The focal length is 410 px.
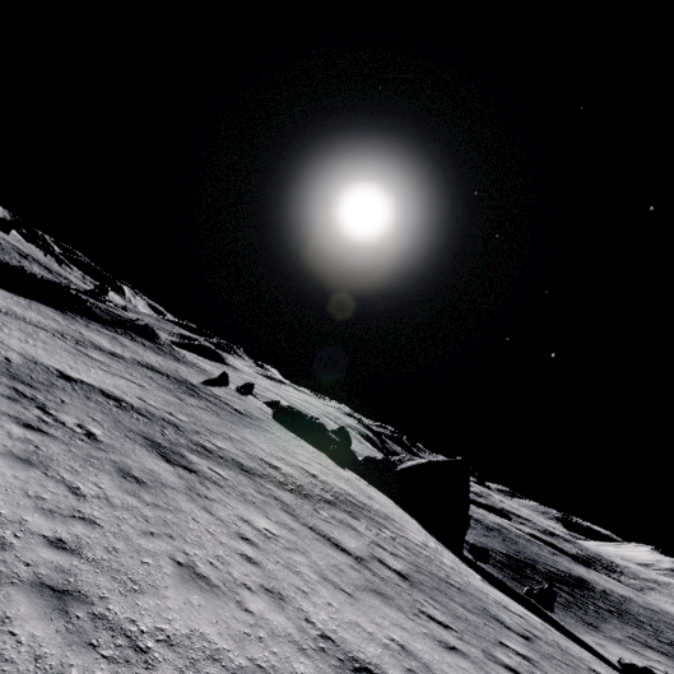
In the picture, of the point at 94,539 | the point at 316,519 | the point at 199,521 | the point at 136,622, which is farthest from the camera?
the point at 316,519

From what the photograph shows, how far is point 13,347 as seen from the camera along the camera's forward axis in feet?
56.7

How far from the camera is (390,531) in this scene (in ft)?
62.4

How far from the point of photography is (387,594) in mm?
11474

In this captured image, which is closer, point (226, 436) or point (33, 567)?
point (33, 567)

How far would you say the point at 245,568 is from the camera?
8853 millimetres

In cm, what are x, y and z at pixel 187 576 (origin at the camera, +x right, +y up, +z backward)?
(-273, -438, -751)

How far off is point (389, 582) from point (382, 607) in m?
1.97

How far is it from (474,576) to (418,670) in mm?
13890

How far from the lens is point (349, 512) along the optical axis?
18577mm

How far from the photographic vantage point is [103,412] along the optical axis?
1477 cm

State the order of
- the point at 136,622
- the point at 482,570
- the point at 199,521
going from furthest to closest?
1. the point at 482,570
2. the point at 199,521
3. the point at 136,622

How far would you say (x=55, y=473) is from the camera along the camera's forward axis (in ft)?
28.6

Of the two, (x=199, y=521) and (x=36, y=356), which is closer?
(x=199, y=521)

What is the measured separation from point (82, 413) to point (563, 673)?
16.9 m

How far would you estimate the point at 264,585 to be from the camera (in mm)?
8583

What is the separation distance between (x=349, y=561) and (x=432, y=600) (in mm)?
2880

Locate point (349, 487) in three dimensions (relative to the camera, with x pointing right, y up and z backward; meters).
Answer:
(0.78, -9.31, -25.33)

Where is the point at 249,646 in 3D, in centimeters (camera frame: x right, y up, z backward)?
(-139, -489, -650)

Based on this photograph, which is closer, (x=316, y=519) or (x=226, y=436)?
(x=316, y=519)

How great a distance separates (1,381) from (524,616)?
2068 centimetres

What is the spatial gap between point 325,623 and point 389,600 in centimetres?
347

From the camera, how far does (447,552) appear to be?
23.5m
